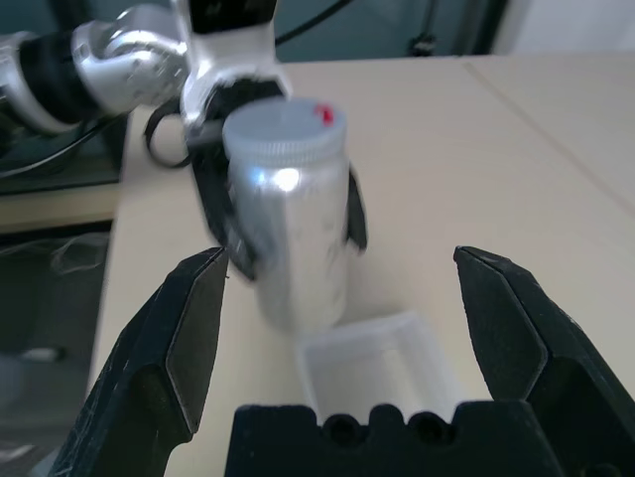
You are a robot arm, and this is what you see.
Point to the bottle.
(x=288, y=218)
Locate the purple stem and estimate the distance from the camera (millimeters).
not in view
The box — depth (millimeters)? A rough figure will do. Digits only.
309
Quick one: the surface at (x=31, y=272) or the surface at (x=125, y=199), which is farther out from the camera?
surface at (x=31, y=272)
